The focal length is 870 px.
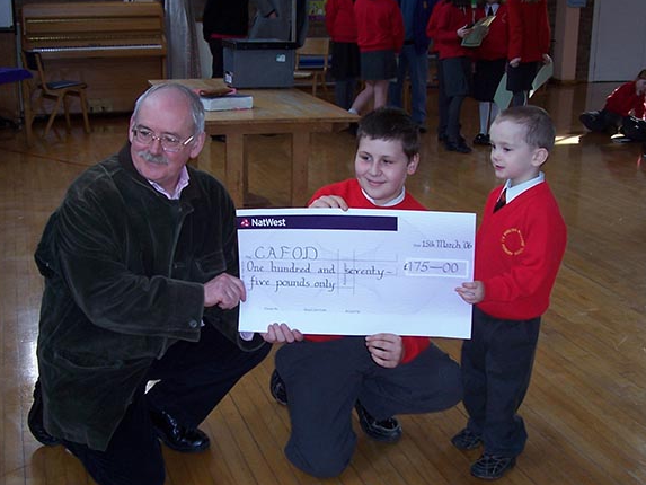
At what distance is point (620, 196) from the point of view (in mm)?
5905

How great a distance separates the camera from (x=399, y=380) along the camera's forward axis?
2612mm

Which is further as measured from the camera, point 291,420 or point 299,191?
point 299,191

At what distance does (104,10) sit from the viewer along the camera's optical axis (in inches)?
340

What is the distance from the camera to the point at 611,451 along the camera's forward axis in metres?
2.70

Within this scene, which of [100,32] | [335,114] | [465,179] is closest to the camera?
[335,114]

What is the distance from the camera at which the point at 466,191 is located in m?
5.94

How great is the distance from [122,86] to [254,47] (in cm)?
416

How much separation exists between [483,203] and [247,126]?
6.39ft

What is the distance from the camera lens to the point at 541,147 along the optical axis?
7.77ft

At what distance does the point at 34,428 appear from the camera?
2610mm

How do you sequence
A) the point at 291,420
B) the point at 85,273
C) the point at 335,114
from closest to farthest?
the point at 85,273 → the point at 291,420 → the point at 335,114

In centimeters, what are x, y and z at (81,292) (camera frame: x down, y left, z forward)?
(12, 60, 213)

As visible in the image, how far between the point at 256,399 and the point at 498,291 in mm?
1091

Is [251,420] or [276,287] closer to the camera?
[276,287]

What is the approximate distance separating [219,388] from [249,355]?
14cm

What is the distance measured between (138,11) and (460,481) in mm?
7285

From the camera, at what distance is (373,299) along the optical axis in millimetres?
2394

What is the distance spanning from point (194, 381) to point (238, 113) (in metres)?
2.11

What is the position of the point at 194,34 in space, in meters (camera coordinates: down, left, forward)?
(-2.25, 1.39, 9.34)

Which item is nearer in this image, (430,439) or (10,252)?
(430,439)

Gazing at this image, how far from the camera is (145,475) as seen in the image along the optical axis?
2.37 meters

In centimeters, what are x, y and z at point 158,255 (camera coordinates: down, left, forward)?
(3, 43, 228)
